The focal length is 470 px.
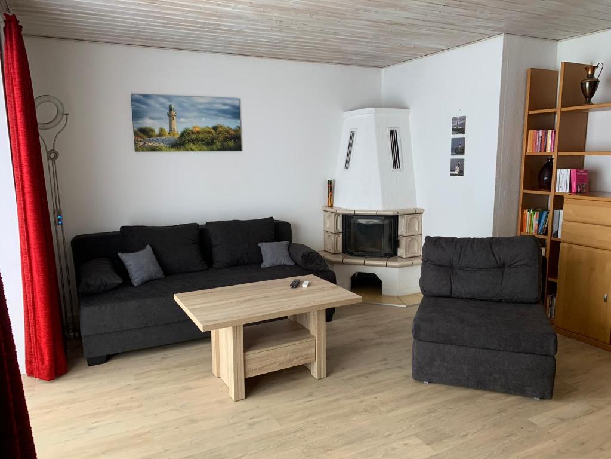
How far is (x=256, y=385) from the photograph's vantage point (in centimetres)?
320

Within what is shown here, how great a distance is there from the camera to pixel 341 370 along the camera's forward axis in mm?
3391

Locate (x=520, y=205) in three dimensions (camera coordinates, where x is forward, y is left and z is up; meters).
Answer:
(4.34, -1.97, 0.22)

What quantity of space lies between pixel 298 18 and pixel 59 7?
164 centimetres

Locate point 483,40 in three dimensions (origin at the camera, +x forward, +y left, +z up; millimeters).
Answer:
(4168, -1568, 1658)

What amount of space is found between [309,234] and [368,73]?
1969 mm

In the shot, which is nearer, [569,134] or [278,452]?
[278,452]

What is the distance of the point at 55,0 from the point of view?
3059 millimetres

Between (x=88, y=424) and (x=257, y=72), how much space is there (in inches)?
140

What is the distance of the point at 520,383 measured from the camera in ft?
9.63

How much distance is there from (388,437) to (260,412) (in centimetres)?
78

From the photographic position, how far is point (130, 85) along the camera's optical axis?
14.2 ft

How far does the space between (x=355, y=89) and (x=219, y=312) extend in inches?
136

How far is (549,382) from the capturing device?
9.48 ft

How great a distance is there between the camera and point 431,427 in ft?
8.80

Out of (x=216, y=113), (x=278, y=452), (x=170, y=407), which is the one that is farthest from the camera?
(x=216, y=113)

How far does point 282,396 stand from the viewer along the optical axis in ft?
9.98

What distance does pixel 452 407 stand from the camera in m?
2.88

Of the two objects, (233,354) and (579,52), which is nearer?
(233,354)

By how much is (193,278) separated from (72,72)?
2.07m

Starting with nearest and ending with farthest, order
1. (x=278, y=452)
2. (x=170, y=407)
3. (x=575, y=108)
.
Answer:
1. (x=278, y=452)
2. (x=170, y=407)
3. (x=575, y=108)

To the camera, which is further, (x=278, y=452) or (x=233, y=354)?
(x=233, y=354)

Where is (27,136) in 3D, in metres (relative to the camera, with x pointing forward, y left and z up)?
(3.07, 1.81, 0.60)
